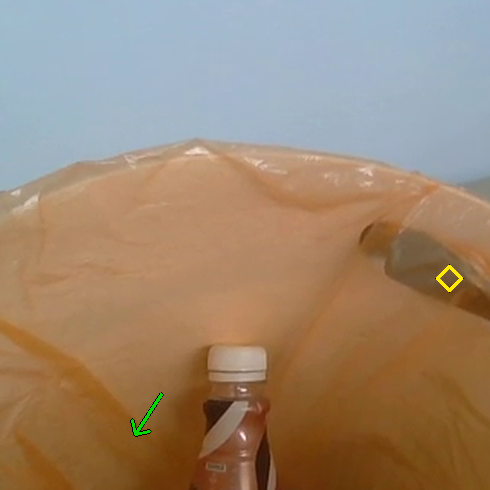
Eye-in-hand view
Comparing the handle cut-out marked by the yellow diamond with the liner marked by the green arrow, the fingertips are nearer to the handle cut-out.
